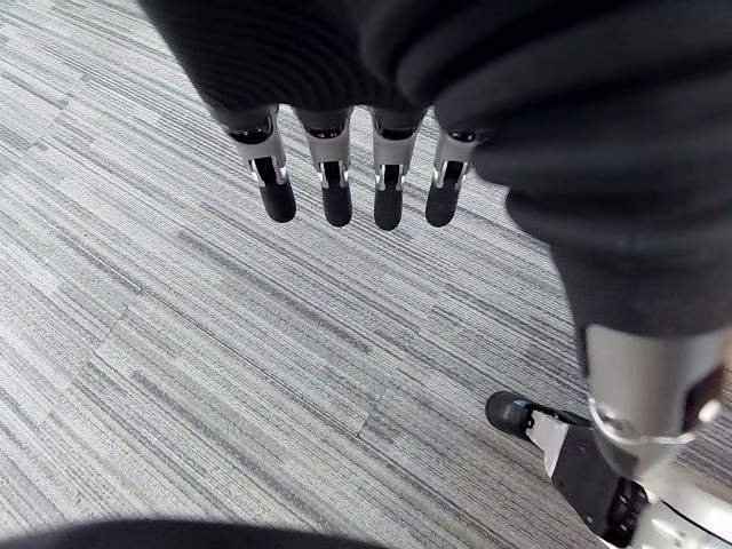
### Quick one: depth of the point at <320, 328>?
0.575 m

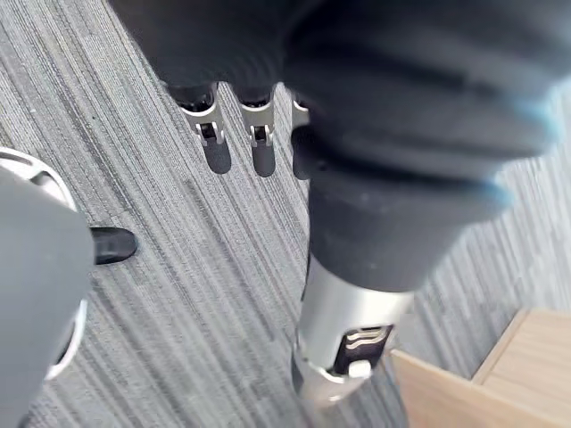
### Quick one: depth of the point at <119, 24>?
0.538 m

